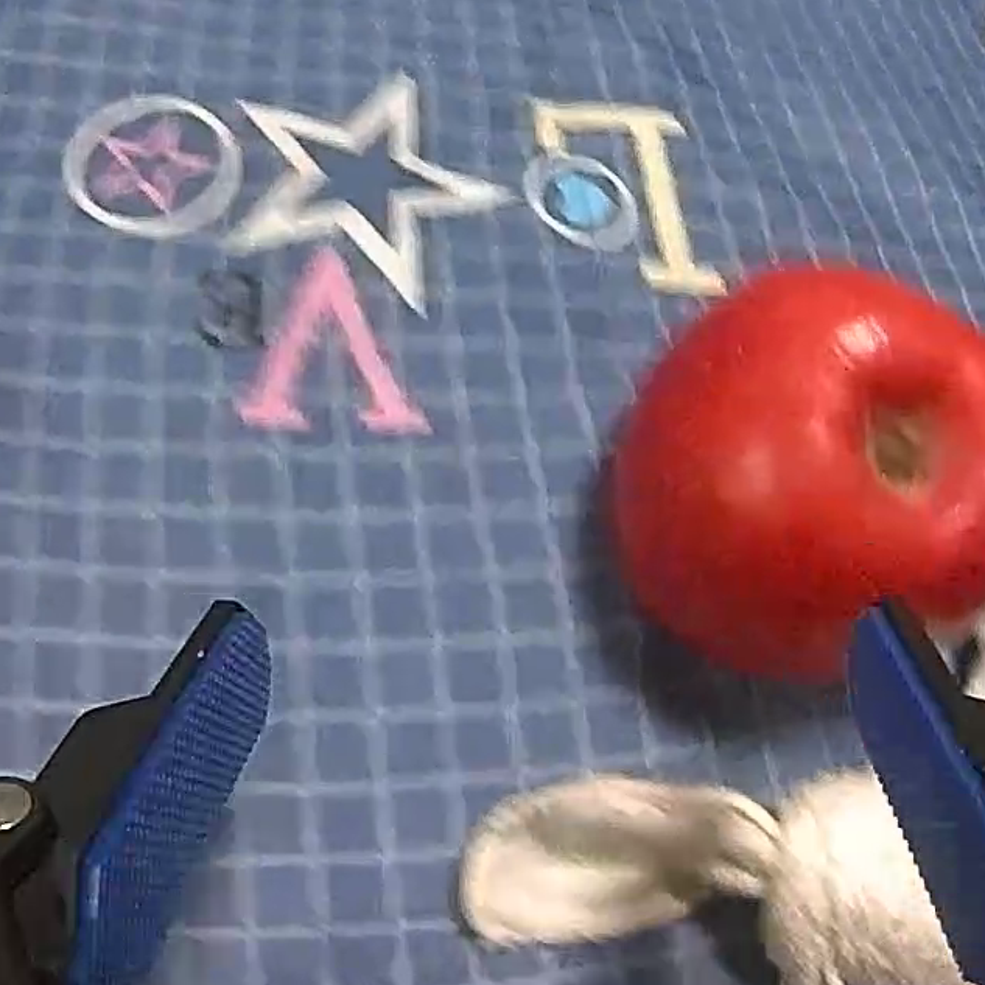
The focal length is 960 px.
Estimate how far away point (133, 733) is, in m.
0.083
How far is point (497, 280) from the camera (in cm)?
21.3
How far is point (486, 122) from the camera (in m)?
0.240
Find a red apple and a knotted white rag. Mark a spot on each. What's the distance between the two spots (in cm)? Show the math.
Red apple: pixel (822, 455), depth ≈ 14.0 cm
Knotted white rag: pixel (598, 855), depth ≈ 14.3 cm
Gap across the image ≈ 7.5 cm
Depth gap = 14.3 - 14.0 = 0.3 cm
Total distance = √(gap across the image² + depth gap²) = √(7.5² + 0.3²) = 7.5 cm
